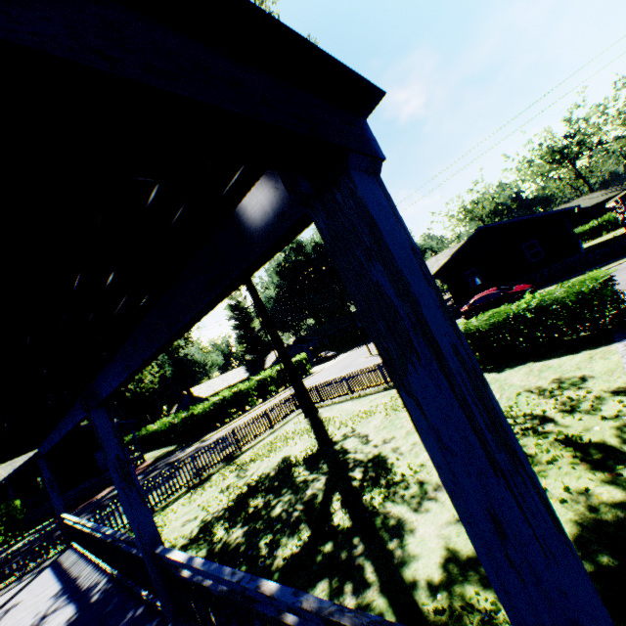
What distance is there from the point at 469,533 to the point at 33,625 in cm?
964

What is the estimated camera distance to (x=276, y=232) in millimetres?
1564

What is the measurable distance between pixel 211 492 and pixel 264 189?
14.3m

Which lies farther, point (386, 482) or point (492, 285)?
point (492, 285)

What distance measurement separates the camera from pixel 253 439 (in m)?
18.5

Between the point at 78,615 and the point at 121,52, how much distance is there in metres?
8.92

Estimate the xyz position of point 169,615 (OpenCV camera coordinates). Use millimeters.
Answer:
(-1908, 4031, 4168)

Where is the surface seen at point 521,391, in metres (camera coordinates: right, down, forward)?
(5.78, 2.18, 8.66)

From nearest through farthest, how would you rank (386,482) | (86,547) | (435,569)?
(435,569) < (386,482) < (86,547)

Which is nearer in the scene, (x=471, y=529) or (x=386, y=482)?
(x=471, y=529)

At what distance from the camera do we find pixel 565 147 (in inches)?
2381

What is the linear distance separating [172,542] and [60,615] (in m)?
3.84

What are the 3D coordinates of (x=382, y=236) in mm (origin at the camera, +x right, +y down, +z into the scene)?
(243, -267, 1088)

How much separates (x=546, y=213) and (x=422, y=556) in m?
28.3

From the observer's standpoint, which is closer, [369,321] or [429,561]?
[369,321]

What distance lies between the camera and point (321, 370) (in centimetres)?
4159

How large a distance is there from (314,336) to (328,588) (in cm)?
6475

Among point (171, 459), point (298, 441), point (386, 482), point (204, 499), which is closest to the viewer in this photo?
point (386, 482)

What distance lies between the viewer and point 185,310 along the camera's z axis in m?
2.31

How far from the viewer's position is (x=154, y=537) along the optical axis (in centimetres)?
433

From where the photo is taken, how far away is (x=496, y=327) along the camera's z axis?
1151 centimetres

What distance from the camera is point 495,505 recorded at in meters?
1.05

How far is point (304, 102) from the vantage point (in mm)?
983
